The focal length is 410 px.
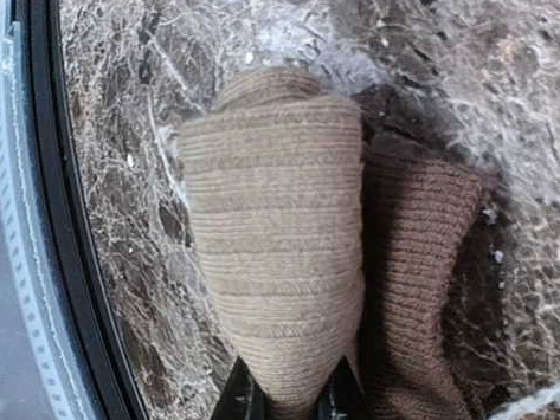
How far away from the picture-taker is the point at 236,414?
0.063 m

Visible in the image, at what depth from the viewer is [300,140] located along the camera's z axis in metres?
0.061

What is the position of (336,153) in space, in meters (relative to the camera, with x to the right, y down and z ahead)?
(0.009, -0.009, 0.063)

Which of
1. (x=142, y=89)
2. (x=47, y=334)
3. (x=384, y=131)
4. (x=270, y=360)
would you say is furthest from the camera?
(x=47, y=334)

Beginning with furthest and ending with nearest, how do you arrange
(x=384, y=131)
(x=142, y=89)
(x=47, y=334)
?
(x=47, y=334) → (x=142, y=89) → (x=384, y=131)

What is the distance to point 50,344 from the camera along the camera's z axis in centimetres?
20.6

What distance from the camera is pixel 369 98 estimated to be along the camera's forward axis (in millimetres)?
89

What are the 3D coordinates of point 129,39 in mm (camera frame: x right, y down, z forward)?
(-58, -67, 142)

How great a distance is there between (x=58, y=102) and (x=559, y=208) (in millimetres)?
210

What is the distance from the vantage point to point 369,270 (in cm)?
7.8

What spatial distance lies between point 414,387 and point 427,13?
80 mm

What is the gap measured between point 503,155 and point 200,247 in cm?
6.1

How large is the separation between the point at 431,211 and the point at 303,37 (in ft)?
0.185

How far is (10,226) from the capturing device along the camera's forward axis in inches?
9.10

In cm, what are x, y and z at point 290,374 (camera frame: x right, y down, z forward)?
(0.2, 2.8, 6.5)

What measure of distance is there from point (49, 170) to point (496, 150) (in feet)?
0.662

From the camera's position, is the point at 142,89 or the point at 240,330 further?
the point at 142,89

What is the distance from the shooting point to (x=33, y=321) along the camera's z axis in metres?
0.219

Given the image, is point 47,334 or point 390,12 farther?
point 47,334

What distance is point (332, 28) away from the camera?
0.093 meters

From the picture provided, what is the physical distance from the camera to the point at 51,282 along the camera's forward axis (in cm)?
19.6

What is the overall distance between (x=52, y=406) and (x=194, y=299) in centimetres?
18.9

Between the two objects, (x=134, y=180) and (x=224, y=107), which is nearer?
(x=224, y=107)
